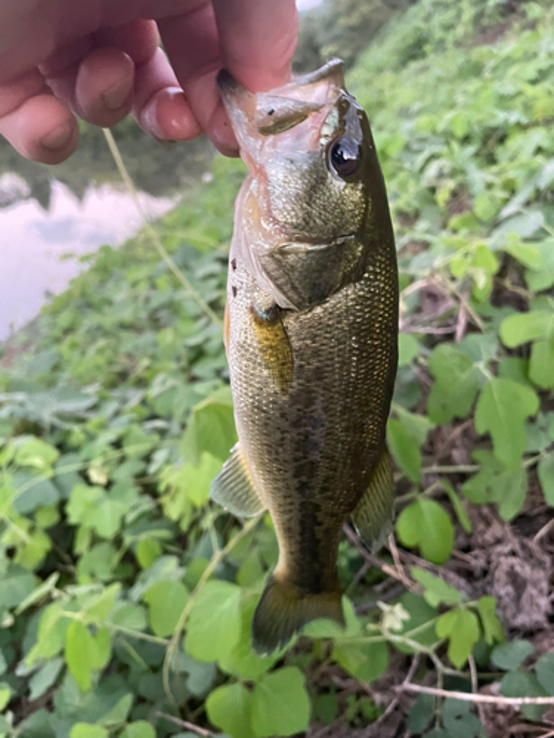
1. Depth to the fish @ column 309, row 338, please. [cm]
Around 18.8 cm.
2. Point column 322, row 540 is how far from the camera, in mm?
Around 215 mm.
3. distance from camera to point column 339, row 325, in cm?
Around 18.6 cm.
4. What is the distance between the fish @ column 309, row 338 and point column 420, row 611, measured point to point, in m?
Around 0.155 m.
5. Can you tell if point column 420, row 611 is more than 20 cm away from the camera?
Yes.
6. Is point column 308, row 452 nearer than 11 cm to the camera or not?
No.
